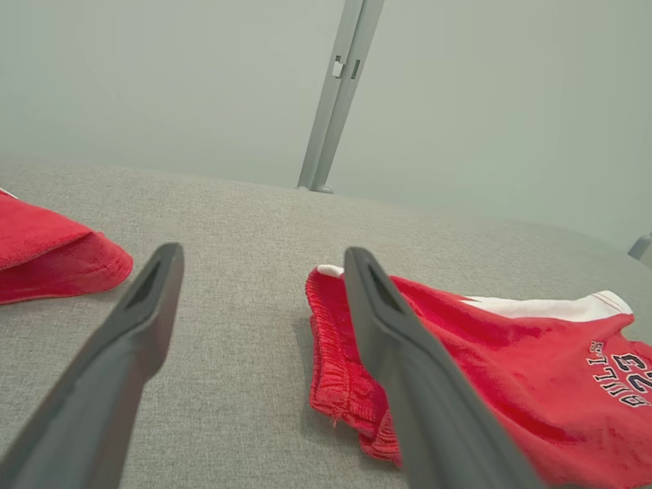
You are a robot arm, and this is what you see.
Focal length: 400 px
Q: Depth-wise, the surface at x=639, y=29 or the surface at x=352, y=463: which comes first?
A: The surface at x=352, y=463 sits closer.
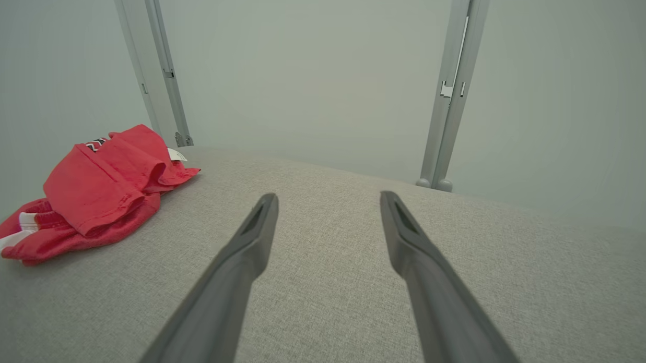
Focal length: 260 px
Q: Depth-wise, the surface at x=341, y=336 or the surface at x=168, y=97: which comes first?
A: The surface at x=341, y=336 sits closer.
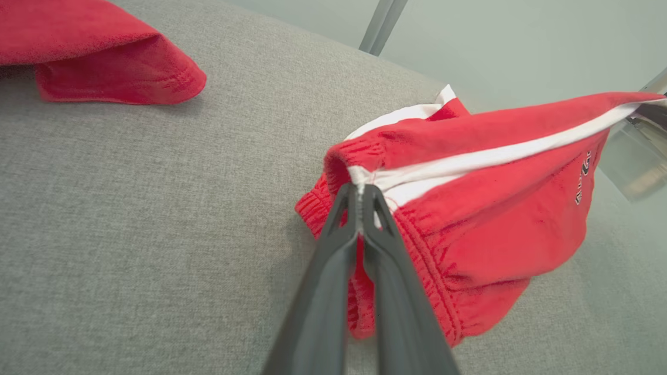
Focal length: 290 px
Q: Depth-wise, the surface at x=202, y=328 or the surface at x=543, y=62: which comes first?
A: The surface at x=202, y=328 sits closer.
